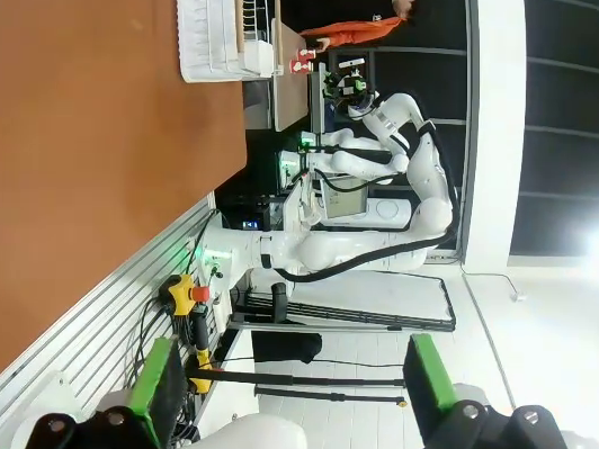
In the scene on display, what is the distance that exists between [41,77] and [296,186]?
2002 mm

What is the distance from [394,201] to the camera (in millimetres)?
4073

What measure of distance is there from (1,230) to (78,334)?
0.299 metres

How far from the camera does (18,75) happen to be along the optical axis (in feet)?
1.162

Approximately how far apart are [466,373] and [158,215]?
319.0 cm

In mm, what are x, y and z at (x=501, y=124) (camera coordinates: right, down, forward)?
(2136, -1061, 3870)

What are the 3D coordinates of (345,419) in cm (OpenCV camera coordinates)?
(34.2, 143.1, 276.4)

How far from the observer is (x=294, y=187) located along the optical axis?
7.683ft

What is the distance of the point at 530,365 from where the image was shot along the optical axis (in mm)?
3056

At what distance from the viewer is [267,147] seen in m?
2.182

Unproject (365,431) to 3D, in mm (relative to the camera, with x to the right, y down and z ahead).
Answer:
(478, 1477, 2639)

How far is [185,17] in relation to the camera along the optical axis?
2.511 feet

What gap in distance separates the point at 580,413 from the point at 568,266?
8.215ft

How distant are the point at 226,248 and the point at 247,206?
3.603ft

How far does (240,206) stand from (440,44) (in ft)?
9.807

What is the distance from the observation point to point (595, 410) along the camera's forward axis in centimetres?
241.4

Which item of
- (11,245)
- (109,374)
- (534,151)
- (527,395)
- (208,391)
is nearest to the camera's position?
(11,245)

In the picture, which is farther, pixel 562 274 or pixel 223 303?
pixel 562 274

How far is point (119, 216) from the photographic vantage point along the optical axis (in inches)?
23.08

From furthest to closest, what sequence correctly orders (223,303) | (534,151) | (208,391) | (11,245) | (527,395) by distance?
(534,151), (527,395), (223,303), (208,391), (11,245)

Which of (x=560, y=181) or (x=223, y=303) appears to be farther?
(x=560, y=181)

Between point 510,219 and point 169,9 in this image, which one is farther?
point 510,219

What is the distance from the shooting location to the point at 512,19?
3.466m
